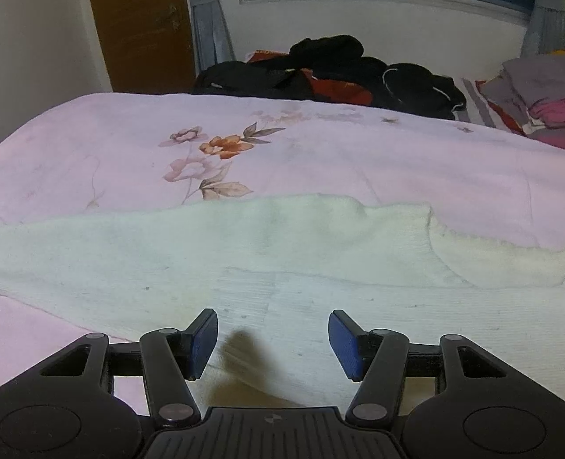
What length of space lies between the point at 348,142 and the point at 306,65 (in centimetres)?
105.4

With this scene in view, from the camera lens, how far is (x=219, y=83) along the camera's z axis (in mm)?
1026

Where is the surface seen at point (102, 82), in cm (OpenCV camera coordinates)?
(-144.5, -120.4, 219.7)

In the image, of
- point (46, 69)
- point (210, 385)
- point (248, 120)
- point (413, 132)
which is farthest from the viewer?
point (46, 69)

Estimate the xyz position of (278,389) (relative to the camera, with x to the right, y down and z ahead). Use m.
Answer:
(-0.001, 0.084, 0.161)

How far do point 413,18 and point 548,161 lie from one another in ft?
5.014

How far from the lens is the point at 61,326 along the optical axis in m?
0.194

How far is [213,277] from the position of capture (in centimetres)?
22.3

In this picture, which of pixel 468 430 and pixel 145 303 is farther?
pixel 145 303

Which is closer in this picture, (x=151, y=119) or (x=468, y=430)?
(x=468, y=430)

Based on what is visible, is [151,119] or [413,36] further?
[413,36]

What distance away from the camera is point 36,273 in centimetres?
23.3

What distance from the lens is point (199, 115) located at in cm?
43.1

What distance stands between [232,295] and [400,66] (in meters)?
1.113

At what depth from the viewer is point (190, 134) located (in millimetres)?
383

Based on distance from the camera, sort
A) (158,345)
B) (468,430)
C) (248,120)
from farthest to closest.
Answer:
1. (248,120)
2. (158,345)
3. (468,430)

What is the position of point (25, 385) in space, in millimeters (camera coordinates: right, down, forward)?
(-57, 35, 51)

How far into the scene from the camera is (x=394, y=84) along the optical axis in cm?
102.2

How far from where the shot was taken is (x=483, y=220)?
24.6cm

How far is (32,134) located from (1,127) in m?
1.735

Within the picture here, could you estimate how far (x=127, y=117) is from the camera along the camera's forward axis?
0.466 metres

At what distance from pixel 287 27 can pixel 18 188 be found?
1.720 meters

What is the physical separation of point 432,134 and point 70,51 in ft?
8.517
